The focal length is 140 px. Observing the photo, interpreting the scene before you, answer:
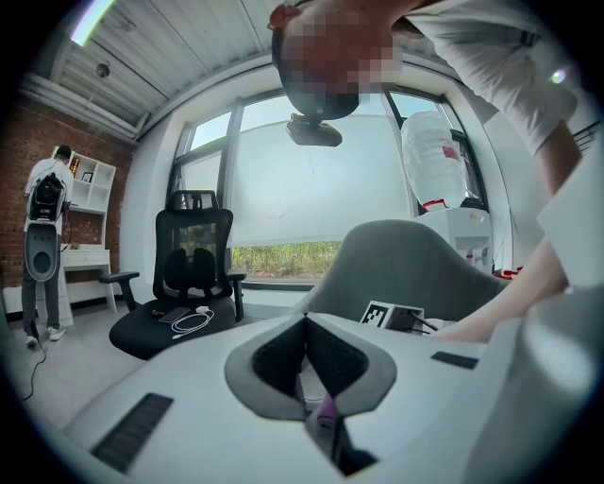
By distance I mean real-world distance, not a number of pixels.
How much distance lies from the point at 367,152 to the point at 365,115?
18.48 inches

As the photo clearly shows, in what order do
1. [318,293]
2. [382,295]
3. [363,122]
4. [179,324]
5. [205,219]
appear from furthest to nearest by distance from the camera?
[363,122]
[205,219]
[179,324]
[382,295]
[318,293]

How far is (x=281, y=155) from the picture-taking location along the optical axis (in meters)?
1.19

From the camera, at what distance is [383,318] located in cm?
17.5

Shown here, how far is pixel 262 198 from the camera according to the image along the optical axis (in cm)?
121.9

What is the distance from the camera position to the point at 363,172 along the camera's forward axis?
1.07 metres

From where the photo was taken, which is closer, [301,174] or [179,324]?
[179,324]

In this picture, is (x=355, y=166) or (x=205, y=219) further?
(x=355, y=166)

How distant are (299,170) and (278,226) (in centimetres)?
52.4

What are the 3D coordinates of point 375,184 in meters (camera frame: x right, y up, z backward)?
(0.600, 0.480, -1.059)

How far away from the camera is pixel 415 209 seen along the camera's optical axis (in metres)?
0.96

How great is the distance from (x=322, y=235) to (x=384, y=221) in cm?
77.2

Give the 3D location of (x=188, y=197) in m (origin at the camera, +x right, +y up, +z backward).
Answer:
(-0.773, 0.307, -0.783)

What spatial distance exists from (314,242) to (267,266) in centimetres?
46.7

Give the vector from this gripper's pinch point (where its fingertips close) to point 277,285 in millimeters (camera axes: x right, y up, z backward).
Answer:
(-208, -289, -997)

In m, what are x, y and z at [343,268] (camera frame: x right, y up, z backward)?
(0.091, -0.060, -0.310)

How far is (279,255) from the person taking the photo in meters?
1.20

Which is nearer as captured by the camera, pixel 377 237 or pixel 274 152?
pixel 377 237

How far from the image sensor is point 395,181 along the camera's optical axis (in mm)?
1028

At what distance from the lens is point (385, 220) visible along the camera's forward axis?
36.1 centimetres

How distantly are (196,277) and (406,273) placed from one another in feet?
3.31

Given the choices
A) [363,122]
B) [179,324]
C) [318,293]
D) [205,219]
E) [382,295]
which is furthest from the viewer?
[363,122]

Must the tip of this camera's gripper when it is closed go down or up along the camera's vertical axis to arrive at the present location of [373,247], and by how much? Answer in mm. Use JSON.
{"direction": "up", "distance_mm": 42}

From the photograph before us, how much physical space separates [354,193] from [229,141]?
136.0 centimetres

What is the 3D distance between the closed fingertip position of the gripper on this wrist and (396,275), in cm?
30.1

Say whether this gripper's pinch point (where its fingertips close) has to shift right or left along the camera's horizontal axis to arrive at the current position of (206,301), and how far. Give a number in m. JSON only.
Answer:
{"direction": "left", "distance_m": 0.554}

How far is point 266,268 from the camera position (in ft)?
4.03
